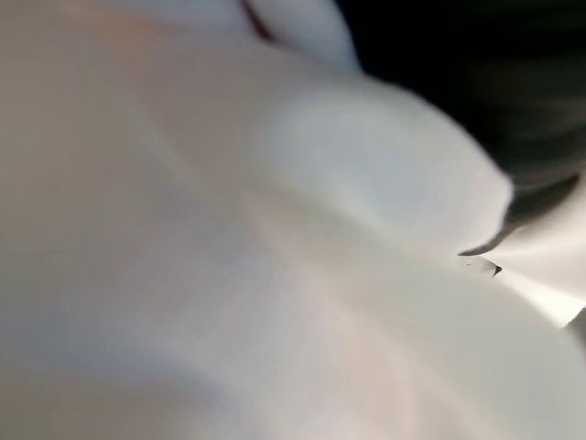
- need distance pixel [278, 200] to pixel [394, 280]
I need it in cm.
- 3cm.
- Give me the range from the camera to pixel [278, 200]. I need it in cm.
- 6cm.
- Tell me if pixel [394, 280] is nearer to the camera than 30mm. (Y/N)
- N.
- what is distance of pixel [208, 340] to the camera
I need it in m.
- 0.06m.
